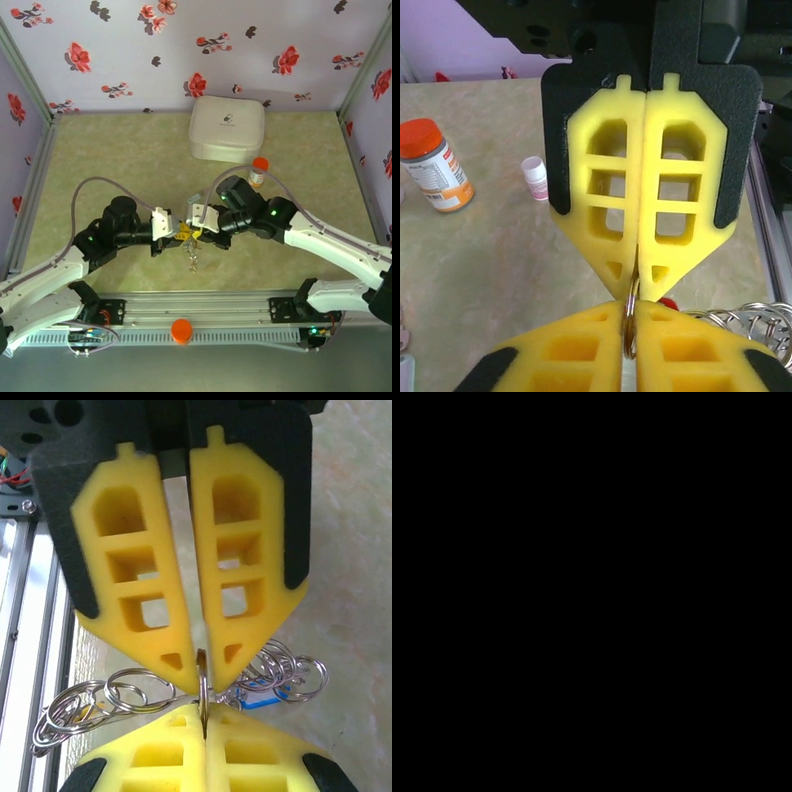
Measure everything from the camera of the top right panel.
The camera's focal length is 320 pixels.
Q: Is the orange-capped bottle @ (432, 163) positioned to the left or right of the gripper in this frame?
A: Left.
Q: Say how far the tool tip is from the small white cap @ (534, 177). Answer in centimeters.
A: 31.0 cm, roughly.
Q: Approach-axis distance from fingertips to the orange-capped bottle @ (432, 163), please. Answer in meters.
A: About 0.254 m.
